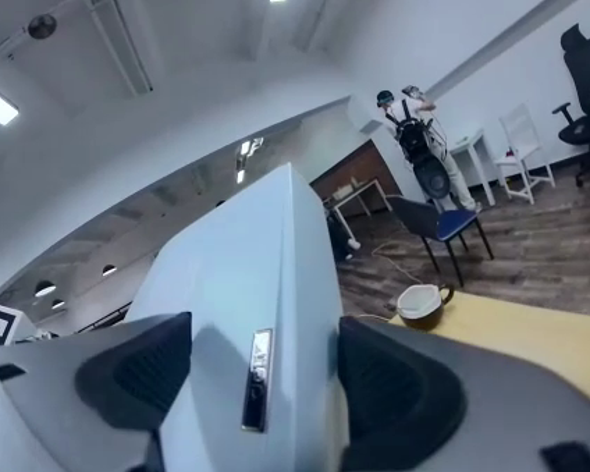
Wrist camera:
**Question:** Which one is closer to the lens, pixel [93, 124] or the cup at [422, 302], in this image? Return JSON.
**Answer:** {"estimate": "cup at [422, 302]"}

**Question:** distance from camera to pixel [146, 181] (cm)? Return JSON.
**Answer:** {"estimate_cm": 207.7}

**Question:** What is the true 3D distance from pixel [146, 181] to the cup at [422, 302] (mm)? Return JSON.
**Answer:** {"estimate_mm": 2752}

